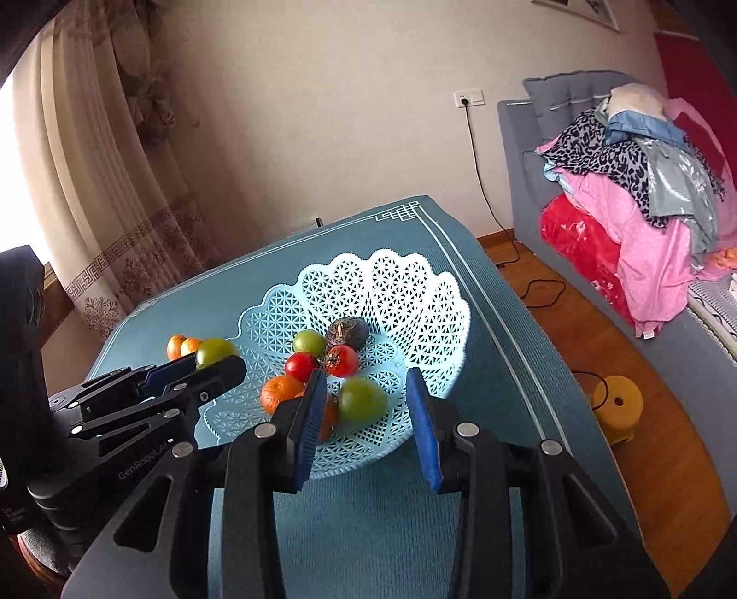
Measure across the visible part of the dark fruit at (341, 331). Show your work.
True size ~ 3.6 cm
Opposite edges: (327, 330), (367, 335)
Size in pixels = sqrt((367 - 327)**2 + (335 - 330)**2) = 40 px
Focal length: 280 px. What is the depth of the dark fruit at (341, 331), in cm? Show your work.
Distance from the camera = focal length * true size / size in pixels = 280 * 3.6 / 40 = 25.2 cm
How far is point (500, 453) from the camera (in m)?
0.063
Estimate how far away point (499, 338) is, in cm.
22.3
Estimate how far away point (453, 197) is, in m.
1.446
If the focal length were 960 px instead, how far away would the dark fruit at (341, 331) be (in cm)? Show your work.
Distance from the camera = focal length * true size / size in pixels = 960 * 3.6 / 40 = 86.4 cm
